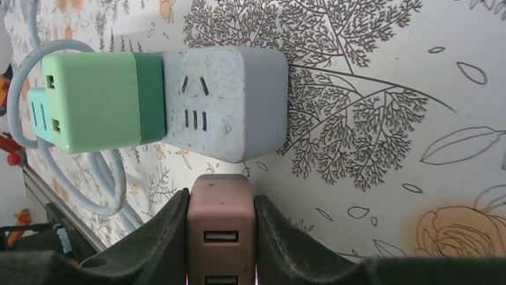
<question>If a flashlight at the teal USB plug at [104, 95] were aimed straight at the brown USB plug at [221, 213], which way across the photo would its beam point, right or left? Answer in JSON.</question>
<answer>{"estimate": "right"}</answer>
<question>Claim one: the brown USB plug at [221, 213] sits left of the teal USB plug at [104, 95]. Claim two: the brown USB plug at [221, 213] sits right of the teal USB plug at [104, 95]. Which claim is true, the first claim or the second claim? Answer in JSON.</question>
<answer>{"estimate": "the second claim"}</answer>
<question>In a top-to-bottom list of what's in the photo, would the teal USB plug at [104, 95] be placed after the brown USB plug at [221, 213]? Answer in JSON.</question>
<answer>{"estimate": "no"}</answer>
<question>If a loop walks image rows from top to bottom, which of the brown USB plug at [221, 213] or the teal USB plug at [104, 95] does it hit last? Answer in JSON.</question>
<answer>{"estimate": "the brown USB plug"}</answer>
